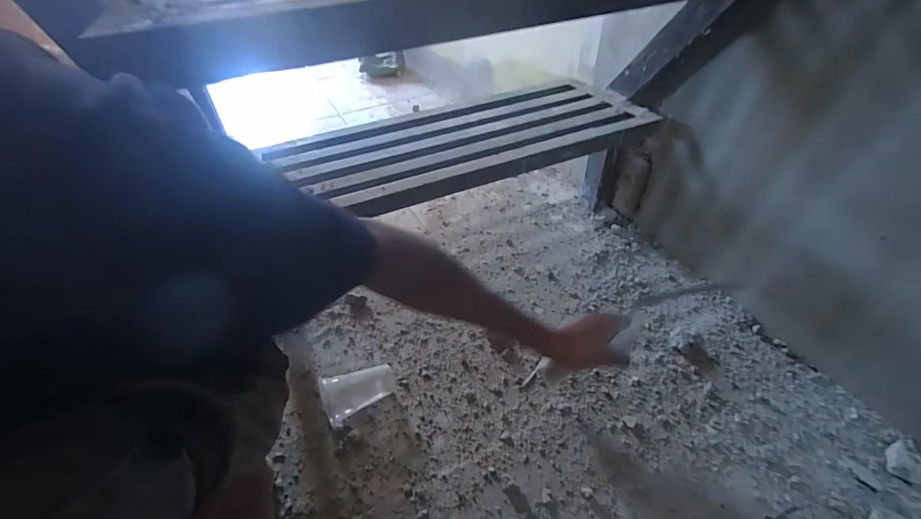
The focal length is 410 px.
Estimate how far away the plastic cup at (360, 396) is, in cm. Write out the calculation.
Edges: (322, 403), (396, 387)
Actual size ≈ 10.7 cm
Size in pixels = √((396 − 322)² + (403 − 387)²) = 76 px
Depth = focal length × actual size ÷ size in pixels = 410 × 10.7 ÷ 76 = 57.7 cm
